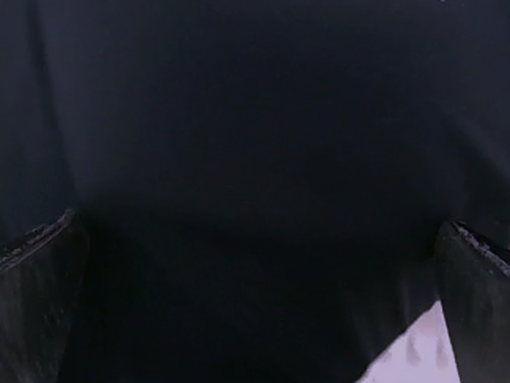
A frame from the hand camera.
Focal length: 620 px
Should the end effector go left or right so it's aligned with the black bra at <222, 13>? left
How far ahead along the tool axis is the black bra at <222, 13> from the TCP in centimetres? 5.3
